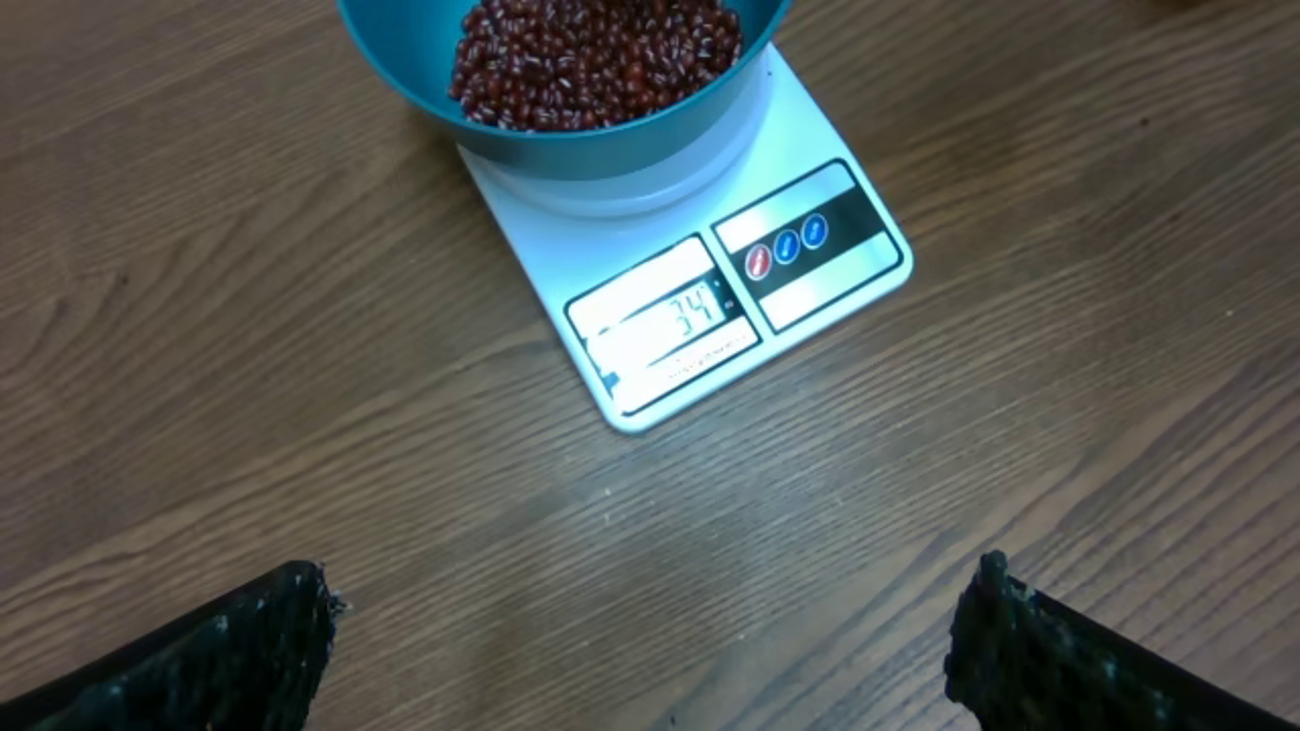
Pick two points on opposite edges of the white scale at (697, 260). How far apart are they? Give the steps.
Real size ≈ 15.1 cm
Edge pixels: (541, 297), (838, 134)
Size in pixels = √((838 − 541)² + (297 − 134)²) = 339 px
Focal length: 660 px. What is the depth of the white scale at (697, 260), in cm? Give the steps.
Distance from the camera = focal length × real size / size in pixels = 660 × 15.1 / 339 = 29.4 cm
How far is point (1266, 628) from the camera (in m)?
0.261
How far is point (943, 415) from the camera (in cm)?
28.5
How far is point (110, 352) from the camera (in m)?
0.308
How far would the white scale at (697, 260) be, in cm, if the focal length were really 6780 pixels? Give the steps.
Distance from the camera = focal length × real size / size in pixels = 6780 × 15.1 / 339 = 302.0 cm
